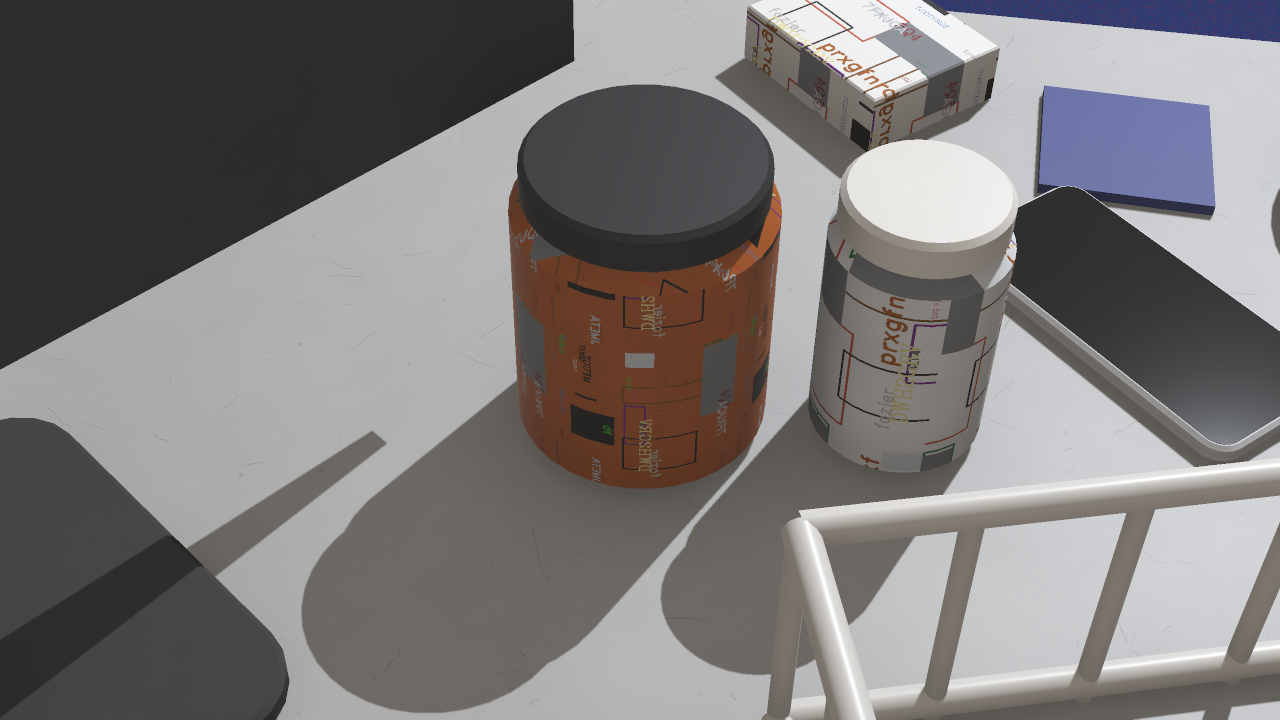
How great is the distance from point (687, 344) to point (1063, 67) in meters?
0.32

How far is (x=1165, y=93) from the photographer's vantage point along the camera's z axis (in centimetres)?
77.1

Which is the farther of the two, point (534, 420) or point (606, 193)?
point (534, 420)

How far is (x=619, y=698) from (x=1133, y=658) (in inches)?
6.29

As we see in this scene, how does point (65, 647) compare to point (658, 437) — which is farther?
point (658, 437)

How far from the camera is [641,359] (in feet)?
1.80

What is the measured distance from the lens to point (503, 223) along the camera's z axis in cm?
70.1

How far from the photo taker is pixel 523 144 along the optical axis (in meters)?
0.55

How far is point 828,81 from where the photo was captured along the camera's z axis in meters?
0.74

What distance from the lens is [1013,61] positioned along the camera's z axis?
2.584ft

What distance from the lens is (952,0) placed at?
7.851 ft

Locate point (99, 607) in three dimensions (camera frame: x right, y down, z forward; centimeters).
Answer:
(-17.1, 7.8, 54.7)

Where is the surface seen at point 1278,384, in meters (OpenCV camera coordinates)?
(0.231, 0.009, 0.628)

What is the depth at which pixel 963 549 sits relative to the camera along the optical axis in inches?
18.72

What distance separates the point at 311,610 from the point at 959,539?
0.703 feet

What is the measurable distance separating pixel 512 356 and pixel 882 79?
0.21 meters

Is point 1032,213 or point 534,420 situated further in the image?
point 1032,213
